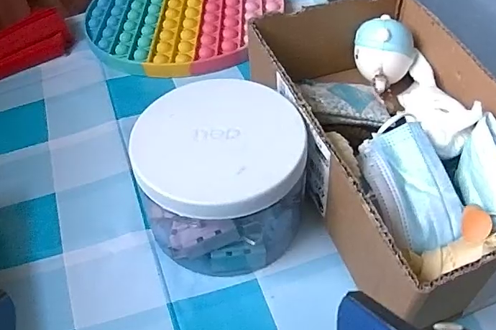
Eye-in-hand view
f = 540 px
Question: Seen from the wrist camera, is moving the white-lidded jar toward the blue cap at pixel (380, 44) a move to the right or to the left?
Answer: right

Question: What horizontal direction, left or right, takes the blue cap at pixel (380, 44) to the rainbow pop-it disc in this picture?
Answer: left

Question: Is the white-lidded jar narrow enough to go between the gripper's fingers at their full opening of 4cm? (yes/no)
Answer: no

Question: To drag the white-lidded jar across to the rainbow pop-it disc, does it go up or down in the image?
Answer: up

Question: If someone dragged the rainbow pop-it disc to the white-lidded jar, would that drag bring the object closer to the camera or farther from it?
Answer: closer

